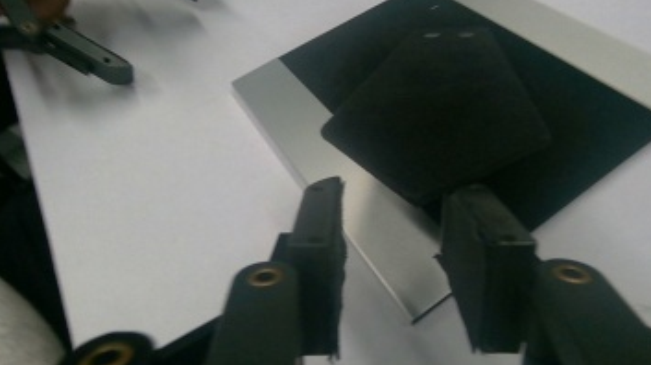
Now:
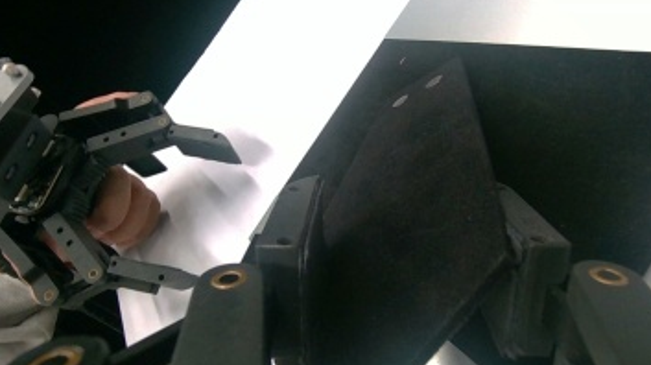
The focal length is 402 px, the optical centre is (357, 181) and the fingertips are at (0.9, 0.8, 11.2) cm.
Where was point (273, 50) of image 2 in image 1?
out of view
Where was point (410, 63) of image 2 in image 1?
[441, 12]
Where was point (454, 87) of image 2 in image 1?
[488, 46]
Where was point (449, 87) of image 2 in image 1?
[482, 44]
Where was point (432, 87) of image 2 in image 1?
[464, 38]
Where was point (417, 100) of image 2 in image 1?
[450, 41]
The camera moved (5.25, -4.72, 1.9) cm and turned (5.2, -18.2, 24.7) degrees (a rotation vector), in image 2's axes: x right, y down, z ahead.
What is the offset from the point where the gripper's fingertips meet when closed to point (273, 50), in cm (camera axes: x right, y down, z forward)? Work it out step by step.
Same point in image 1: out of view, so can't triangulate
Depth by eye ≈ 32.7 cm
Right of the camera = (x - centre x) * depth / focal length = (273 - 357) * 32.7 / 402 = -6.8 cm
Down from the camera = (y - centre y) * depth / focal length = (50 - 181) * 32.7 / 402 = -10.7 cm
Offset = (right, down, depth) - fingertips = (-6.8, -10.7, 32.7) - (0.9, 0.8, 11.2) = (-7.7, -11.5, 21.5) cm
Would closing now pinch that exact spot? no
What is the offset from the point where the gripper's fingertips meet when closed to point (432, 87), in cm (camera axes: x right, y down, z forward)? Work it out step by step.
Same point in image 1: (464, 38)
Lens distortion: small
With the camera's turn undone = (464, 38) rotated by (-5.2, 18.2, -24.7) degrees = (535, 1)
Disparity in x = 535 - 432 = 103 px
Pixels from centre = 535 - 357 = 178 px
Depth = (focal length * move right - pixels from centre * move ahead) / disparity = (402 * 5.25 - 178 * 1.9) / 103 = (2110.5 - 338.2) / 103 = 1772.3 / 103 = 17.2 cm
Right of the camera = (x - centre x) * depth / focal length = (432 - 357) * 17.2 / 402 = 3.2 cm
Down from the camera = (y - centre y) * depth / focal length = (87 - 181) * 17.2 / 402 = -4.0 cm
Offset = (right, down, depth) - fingertips = (3.2, -4.0, 17.2) - (0.9, 0.8, 11.2) = (2.3, -4.8, 6.0) cm
Would closing now pinch that exact spot? no
